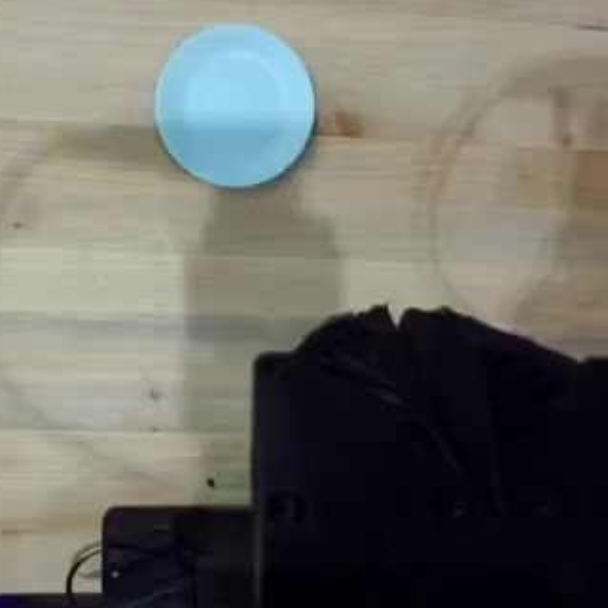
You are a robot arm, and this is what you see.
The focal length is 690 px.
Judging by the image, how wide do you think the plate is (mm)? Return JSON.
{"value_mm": 113}

